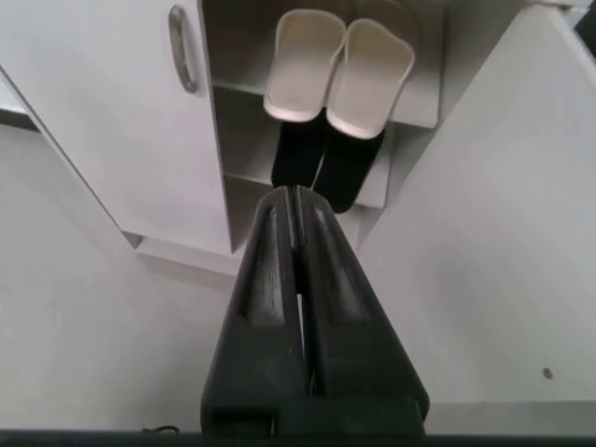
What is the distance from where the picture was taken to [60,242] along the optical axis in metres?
1.044

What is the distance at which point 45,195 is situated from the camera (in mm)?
1091

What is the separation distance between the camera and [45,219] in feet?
3.501

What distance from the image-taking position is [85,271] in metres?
1.018

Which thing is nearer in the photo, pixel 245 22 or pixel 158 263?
pixel 245 22

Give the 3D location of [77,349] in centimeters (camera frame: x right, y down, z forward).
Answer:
(-55.5, 31.7, 97.0)

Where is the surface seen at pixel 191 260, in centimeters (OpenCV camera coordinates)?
(-28.2, 9.6, 104.5)

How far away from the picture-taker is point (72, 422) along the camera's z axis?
0.896 metres

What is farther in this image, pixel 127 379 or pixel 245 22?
pixel 127 379

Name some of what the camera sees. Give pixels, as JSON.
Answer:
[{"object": "open door", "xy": [514, 236]}]

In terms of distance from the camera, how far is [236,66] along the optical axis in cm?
56.2

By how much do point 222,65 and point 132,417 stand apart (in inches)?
32.82

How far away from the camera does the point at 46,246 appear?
1.039 metres

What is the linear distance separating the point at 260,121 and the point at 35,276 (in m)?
0.735

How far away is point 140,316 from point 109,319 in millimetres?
81

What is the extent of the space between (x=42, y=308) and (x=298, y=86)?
892 mm

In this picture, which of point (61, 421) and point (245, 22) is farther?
point (61, 421)

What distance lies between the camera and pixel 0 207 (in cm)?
107.3
